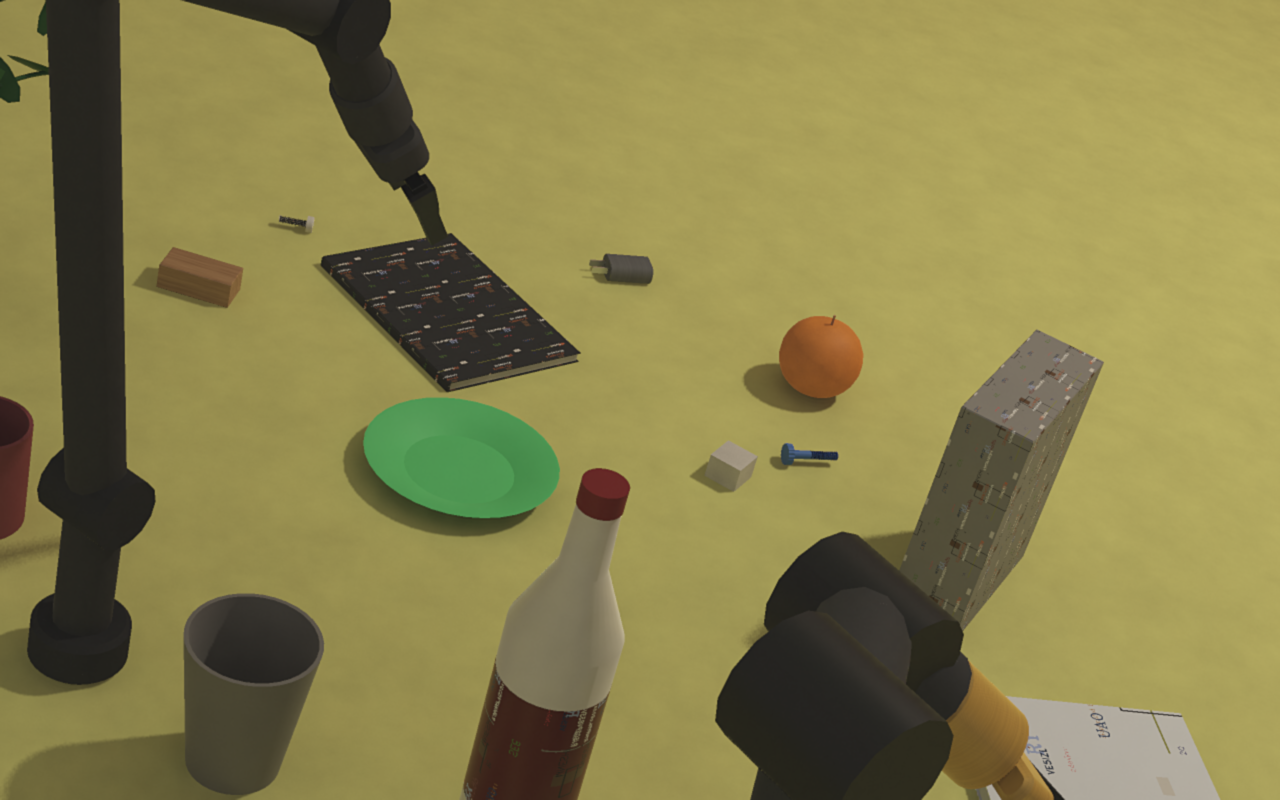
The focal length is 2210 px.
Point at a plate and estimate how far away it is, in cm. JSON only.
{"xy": [461, 457], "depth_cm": 182.9}
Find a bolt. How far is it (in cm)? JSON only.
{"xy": [299, 222], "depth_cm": 206.8}
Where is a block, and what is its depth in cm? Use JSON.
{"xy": [731, 466], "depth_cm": 187.7}
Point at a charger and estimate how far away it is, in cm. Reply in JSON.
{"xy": [624, 268], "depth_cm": 212.1}
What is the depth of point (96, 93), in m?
1.237
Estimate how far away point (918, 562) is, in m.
1.761
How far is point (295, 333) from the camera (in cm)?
193.0
